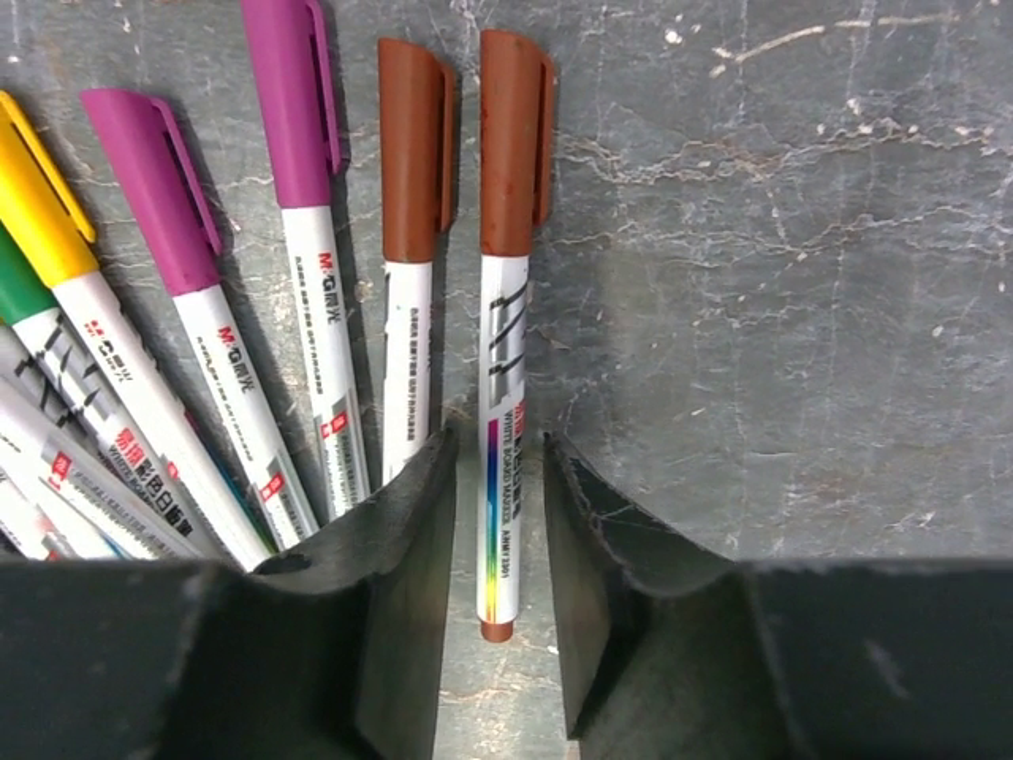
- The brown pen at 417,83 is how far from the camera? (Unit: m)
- I'd say 0.116 m.
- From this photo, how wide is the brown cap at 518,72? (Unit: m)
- Somewhere near 0.014 m.
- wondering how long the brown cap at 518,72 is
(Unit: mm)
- close to 41 mm
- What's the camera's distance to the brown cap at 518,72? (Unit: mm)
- Roughly 116 mm from the viewpoint.
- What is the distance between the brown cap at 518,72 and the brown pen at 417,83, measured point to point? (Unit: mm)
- 19 mm or so.
